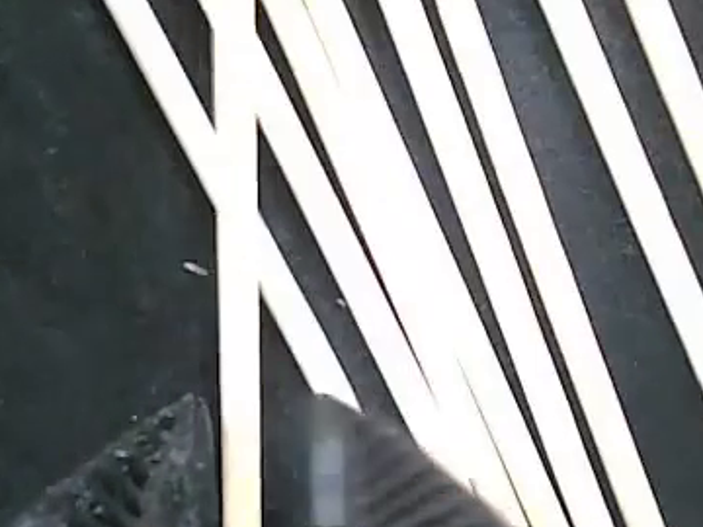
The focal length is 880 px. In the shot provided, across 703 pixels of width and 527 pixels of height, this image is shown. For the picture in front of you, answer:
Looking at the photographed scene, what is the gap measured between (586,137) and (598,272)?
0.074 ft

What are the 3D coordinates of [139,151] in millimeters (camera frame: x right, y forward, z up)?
(-33, 139, 18)

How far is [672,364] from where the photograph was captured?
155mm

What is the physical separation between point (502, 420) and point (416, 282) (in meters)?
0.03

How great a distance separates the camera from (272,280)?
0.14 metres

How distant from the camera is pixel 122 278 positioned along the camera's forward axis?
5.41 inches

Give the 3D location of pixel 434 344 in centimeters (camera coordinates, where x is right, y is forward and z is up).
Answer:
(1.4, 14.6, -1.3)

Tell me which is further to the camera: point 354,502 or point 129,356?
point 129,356

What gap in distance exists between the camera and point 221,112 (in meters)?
0.14

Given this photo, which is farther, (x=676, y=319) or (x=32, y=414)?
(x=676, y=319)

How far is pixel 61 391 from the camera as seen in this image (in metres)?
0.14

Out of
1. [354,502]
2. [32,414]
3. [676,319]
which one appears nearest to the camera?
[354,502]

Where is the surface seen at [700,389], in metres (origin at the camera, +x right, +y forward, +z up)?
(0.059, 0.156, -0.022)

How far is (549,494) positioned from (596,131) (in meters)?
0.06

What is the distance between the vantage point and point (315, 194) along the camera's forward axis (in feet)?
0.47

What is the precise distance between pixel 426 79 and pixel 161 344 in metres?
0.06

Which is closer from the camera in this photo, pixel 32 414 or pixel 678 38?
pixel 32 414

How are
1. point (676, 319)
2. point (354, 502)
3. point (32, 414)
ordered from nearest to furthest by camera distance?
point (354, 502) < point (32, 414) < point (676, 319)

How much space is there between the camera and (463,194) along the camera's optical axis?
0.15 meters

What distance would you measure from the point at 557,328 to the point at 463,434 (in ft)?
0.08

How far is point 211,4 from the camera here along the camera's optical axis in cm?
14.2

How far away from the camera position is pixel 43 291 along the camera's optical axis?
13.5 cm

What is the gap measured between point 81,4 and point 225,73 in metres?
0.03
